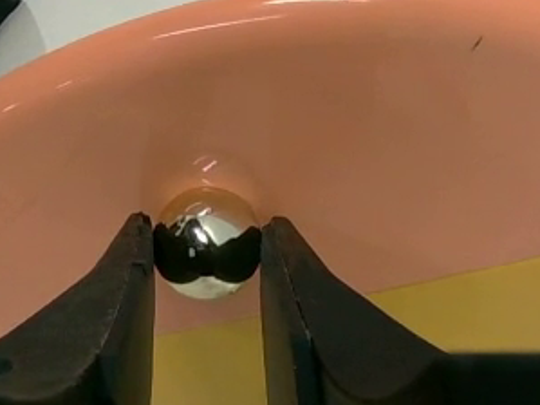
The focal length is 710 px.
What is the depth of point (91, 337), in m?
0.08
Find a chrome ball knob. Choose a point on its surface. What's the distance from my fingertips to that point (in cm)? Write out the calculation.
Where the fingertips would meet: at (211, 233), depth ≈ 14.9 cm
Chrome ball knob: at (208, 230), depth ≈ 14.1 cm
Forward = object depth - fingertip depth = 14.1 - 14.9 = -0.8 cm
Right of the fingertips ≈ 0.0 cm
Down from the fingertips ≈ -0.2 cm
Distance = √(forward² + right² + down²) = √((-0.8)² + 0.0² + (-0.2)²) = 0.8 cm
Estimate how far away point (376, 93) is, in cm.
13.2
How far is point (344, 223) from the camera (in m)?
0.15
